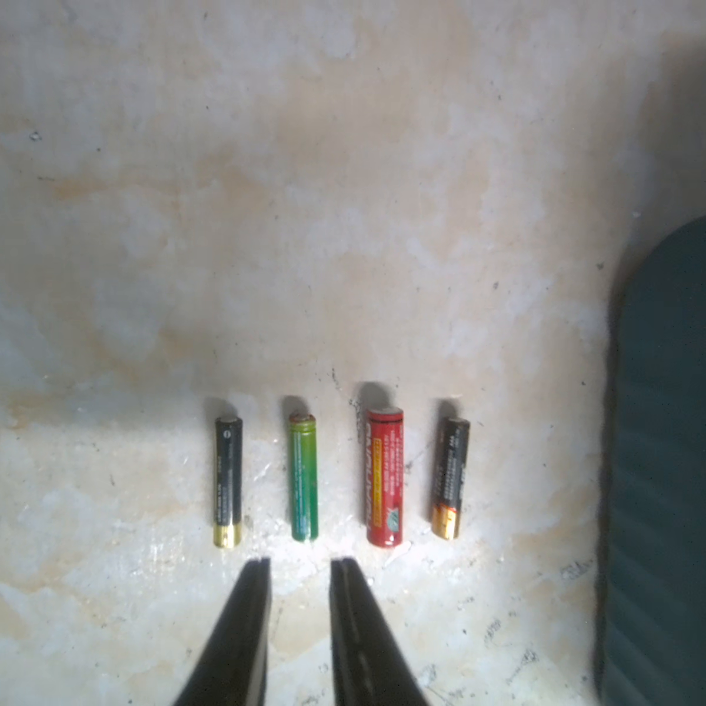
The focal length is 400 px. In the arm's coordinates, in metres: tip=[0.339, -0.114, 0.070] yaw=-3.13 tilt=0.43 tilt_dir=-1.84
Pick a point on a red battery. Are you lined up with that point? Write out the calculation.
Red battery: at (385, 420)
Spot straight below the gripper: (294, 496)
Gap right in the picture ≈ 0.031 m
Gap up in the picture ≈ 0.026 m
Picture right, in the arm's axes = (cos(yaw), sin(yaw)) = (cos(-3.13), sin(-3.13)) = (-1.000, -0.012)
Picture up, in the arm's axes = (-sin(yaw), cos(yaw)) = (0.012, -1.000)
Move = gap right × picture right + gap up × picture up = 0.031 × (-1.000, -0.012) + 0.026 × (0.012, -1.000) = (-0.031, -0.026) m
Goal = tip + move = (0.339, -0.114) + (-0.031, -0.026) = (0.308, -0.140) m
Length of the move = √((-0.031)² + (-0.026)²) = 0.040 m
Lined up (within 0.02 m)? 0.040 ≥ 0.02, so no
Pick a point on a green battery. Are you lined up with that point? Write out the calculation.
Green battery: at (303, 425)
Spot straight below the gripper: (294, 496)
Gap right in the picture ≈ 0.002 m
Gap up in the picture ≈ 0.024 m
Picture right, in the arm's axes = (cos(yaw), sin(yaw)) = (cos(-3.13), sin(-3.13)) = (-1.000, -0.012)
Picture up, in the arm's axes = (-sin(yaw), cos(yaw)) = (0.012, -1.000)
Move = gap right × picture right + gap up × picture up = 0.002 × (-1.000, -0.012) + 0.024 × (0.012, -1.000) = (-0.002, -0.024) m
Goal = tip + move = (0.339, -0.114) + (-0.002, -0.024) = (0.337, -0.138) m
Length of the move = √((-0.002)² + (-0.024)²) = 0.024 m
Lined up (within 0.02 m)? 0.024 ≥ 0.02, so no
